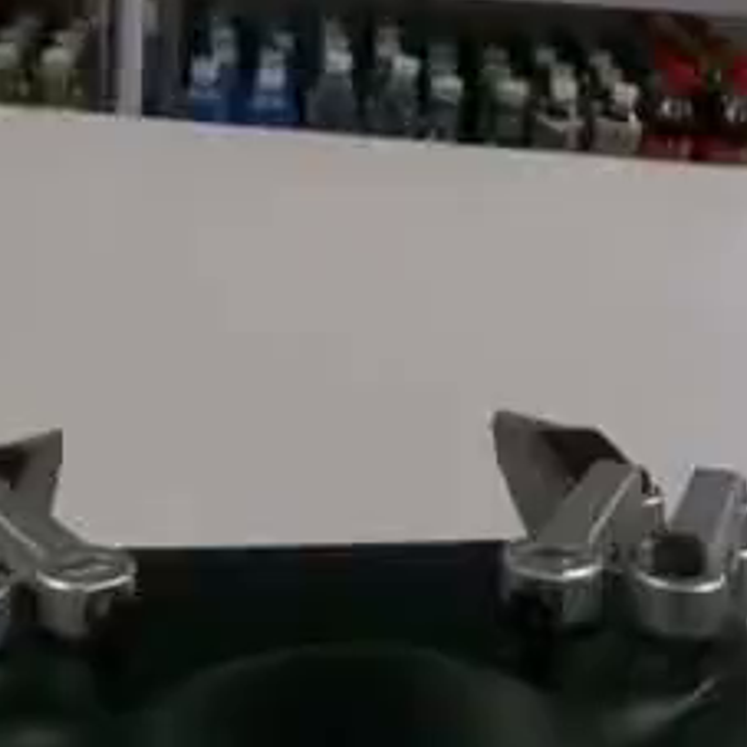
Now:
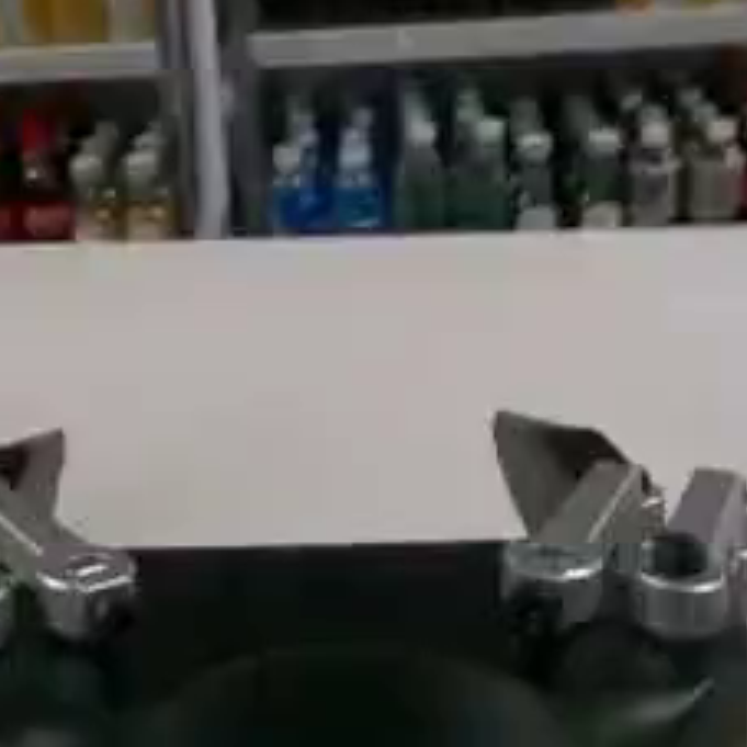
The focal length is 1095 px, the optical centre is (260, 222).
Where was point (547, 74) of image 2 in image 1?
[467, 19]
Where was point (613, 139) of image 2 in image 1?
[523, 91]
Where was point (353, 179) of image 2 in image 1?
[268, 100]
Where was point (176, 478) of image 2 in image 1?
[68, 333]
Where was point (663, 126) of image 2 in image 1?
[571, 84]
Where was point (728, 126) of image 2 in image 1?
[632, 91]
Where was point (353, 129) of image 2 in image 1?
[273, 51]
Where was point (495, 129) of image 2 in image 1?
[411, 68]
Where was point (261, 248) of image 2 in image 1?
[172, 136]
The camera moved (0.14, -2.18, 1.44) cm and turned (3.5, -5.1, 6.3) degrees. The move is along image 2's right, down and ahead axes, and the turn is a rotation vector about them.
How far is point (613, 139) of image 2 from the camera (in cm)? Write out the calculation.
In image 1: (523, 91)
Lens distortion: small
With the camera's turn undone = (523, 91) rotated by (-3.5, 5.1, -6.3) degrees = (614, 122)
Disparity in y = 122 − 139 = -17 px
Pixels from centre = 122 − 222 = -100 px
Depth = (focal length × move down − pixels from centre × move ahead) ÷ disparity = (1095 × (-2.18) − (-100) × 1.44) ÷ (-17) = (-2387.1 − (-144)) ÷ (-17) = -2243.1 ÷ (-17) = 131.9 cm
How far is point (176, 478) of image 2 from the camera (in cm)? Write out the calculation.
In image 1: (68, 333)
Lens distortion: small
With the camera's turn undone = (68, 333) rotated by (-3.5, 5.1, -6.3) degrees = (183, 414)
Disparity in y = 414 − 478 = -64 px
Pixels from centre = 414 − 222 = 192 px
Depth = (focal length × move down − pixels from centre × move ahead) ÷ disparity = (1095 × (-2.18) − 192 × 1.44) ÷ (-64) = (-2387.1 − 276.48) ÷ (-64) = -2663.58 ÷ (-64) = 41.6 cm
